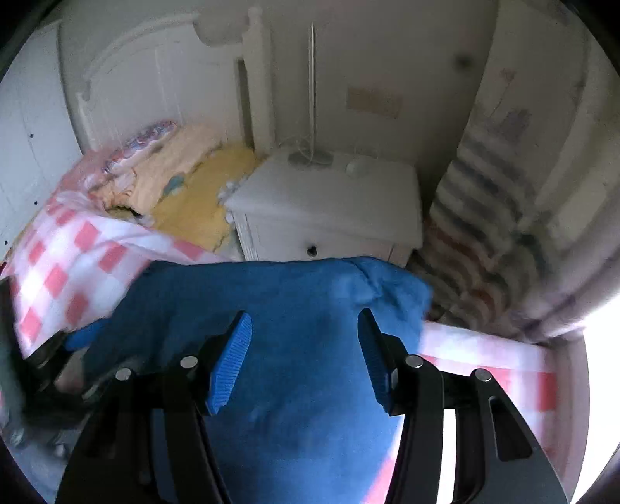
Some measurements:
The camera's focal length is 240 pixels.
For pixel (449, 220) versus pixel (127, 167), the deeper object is pixel (127, 167).
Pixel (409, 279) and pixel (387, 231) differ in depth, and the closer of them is pixel (409, 279).
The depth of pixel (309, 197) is 63.3 cm.
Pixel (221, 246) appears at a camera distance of 66.7 cm.
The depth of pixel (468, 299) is 50.6 cm.
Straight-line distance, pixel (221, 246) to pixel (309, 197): 29.0 cm.
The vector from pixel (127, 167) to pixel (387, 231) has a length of 89.1 cm.
